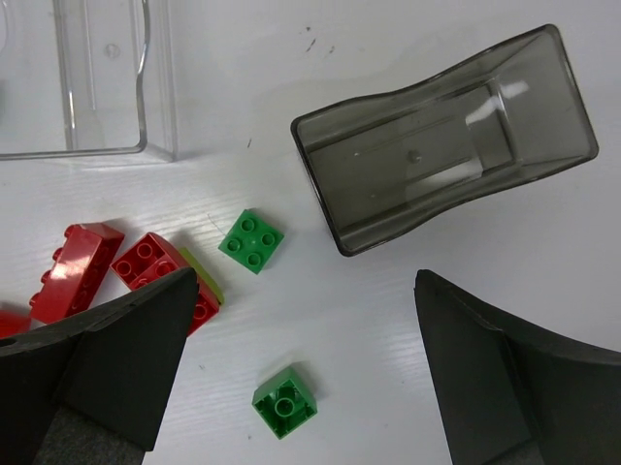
Prompt: When the darker green brick seen at column 284, row 401 is moved to the smoky grey tray seen at column 436, row 145, is the motion up or down in the image?
Response: up

Prompt: Is the smoky grey tray seen at column 436, row 145 to the right of the bright green brick seen at column 251, row 241 or to the left of it, in the image?
Response: right

Prompt: The darker green brick seen at column 284, row 401 is the goal: which vertical direction on screen gets the bright green brick seen at column 251, row 241 there?
Response: down

Prompt: In this frame, does nudging the gripper right put more distance between it and the darker green brick seen at column 284, row 401? Reply YES or NO.
Response: YES

Prompt: Does a forward move of 1.5 inches take the gripper's fingertips past the bright green brick seen at column 251, row 241? Reply YES or NO.
Response: NO

Prompt: Would a 9 inches forward shift leave the gripper's fingertips beyond the smoky grey tray seen at column 436, row 145? Reply YES or NO.
Response: YES

